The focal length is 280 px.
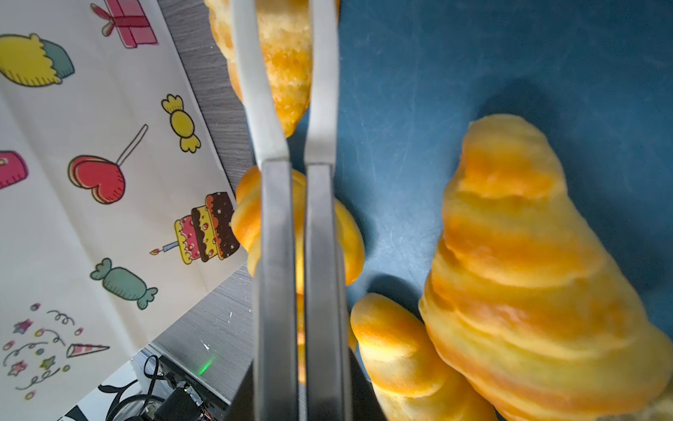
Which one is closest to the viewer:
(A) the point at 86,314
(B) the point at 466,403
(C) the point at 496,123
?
(C) the point at 496,123

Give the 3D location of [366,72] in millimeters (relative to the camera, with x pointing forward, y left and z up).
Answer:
(139, -14, 64)

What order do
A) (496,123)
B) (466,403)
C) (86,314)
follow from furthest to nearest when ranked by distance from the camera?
(466,403) → (86,314) → (496,123)

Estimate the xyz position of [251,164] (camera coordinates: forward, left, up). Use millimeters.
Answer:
(208, 67, 33)

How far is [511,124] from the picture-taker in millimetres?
112

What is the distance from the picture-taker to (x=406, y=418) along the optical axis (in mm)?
179

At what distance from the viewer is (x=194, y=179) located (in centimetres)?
19.6

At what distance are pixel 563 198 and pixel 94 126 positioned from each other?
0.222 metres

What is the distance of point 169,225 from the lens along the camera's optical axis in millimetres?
175

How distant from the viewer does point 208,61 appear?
0.607 ft

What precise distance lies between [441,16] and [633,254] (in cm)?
11.9

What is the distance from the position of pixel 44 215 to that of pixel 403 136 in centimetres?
18.0

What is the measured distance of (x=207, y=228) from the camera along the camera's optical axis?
203mm

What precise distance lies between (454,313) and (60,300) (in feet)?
0.617

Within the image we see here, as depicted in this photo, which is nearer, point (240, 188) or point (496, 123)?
point (496, 123)

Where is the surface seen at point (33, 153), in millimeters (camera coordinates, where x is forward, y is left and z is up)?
(118, 146, 26)

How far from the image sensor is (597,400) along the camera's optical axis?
0.355 feet

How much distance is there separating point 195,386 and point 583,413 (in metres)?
0.559

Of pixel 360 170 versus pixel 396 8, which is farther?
pixel 360 170

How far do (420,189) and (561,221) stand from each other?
0.059m

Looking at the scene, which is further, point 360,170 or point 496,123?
point 360,170

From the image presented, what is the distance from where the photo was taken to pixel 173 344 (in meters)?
0.474

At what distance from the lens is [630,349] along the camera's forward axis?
109mm
